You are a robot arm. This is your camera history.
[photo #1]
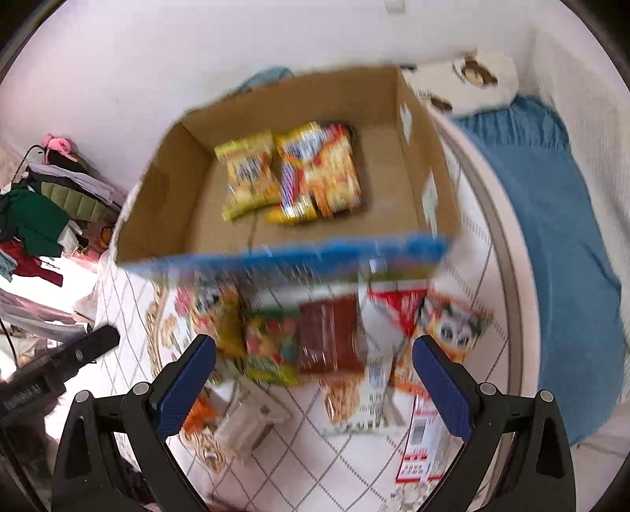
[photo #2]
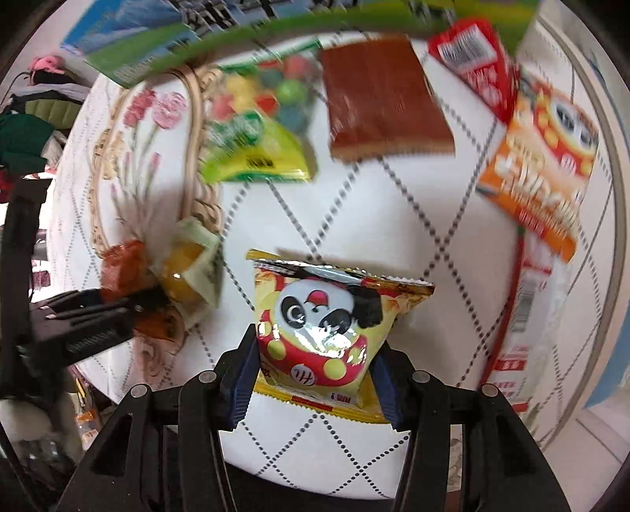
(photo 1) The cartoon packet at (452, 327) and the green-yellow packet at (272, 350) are 18.5 cm apart.
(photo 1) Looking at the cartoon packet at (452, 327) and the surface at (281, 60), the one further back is the surface at (281, 60).
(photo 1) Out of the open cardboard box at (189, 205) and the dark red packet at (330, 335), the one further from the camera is the open cardboard box.
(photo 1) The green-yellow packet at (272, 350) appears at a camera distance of 24.6 cm.
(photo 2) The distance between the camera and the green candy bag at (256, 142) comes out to 13.4 cm.
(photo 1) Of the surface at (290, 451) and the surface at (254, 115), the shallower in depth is the surface at (290, 451).
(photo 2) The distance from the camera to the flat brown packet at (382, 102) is 10.9 cm.
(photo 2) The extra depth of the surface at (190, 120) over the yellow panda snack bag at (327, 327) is 6.4 cm.
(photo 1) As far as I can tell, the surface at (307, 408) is 22.9 cm from the camera.
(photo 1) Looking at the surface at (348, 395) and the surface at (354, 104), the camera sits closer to the surface at (348, 395).
